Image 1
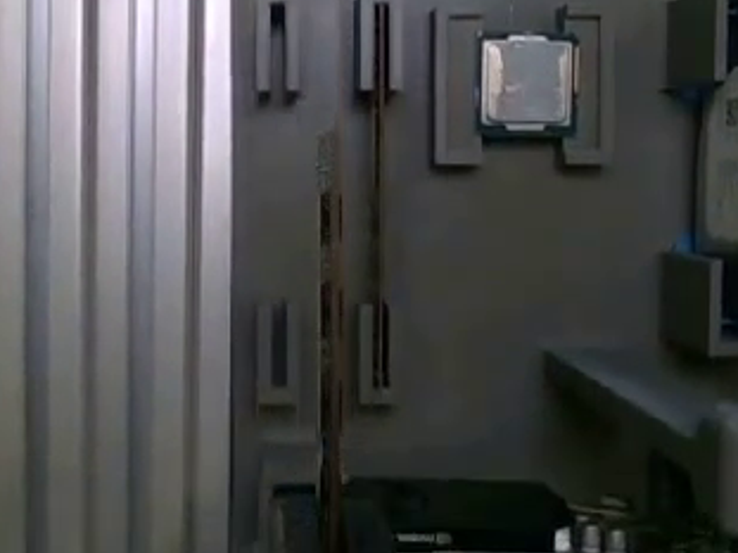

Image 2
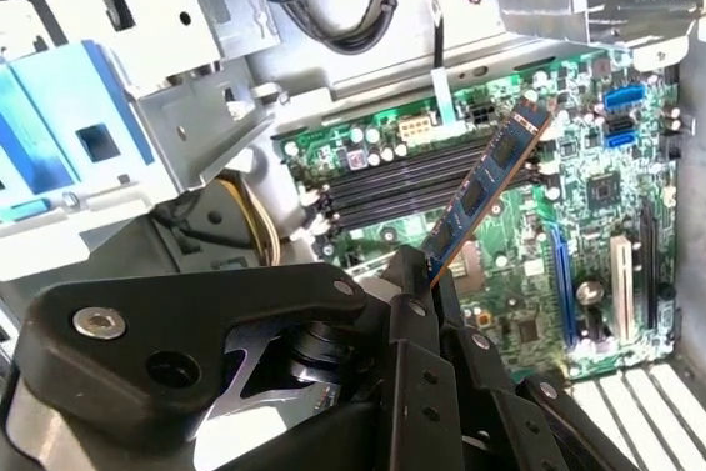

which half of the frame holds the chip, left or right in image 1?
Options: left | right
right
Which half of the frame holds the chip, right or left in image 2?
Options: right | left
right
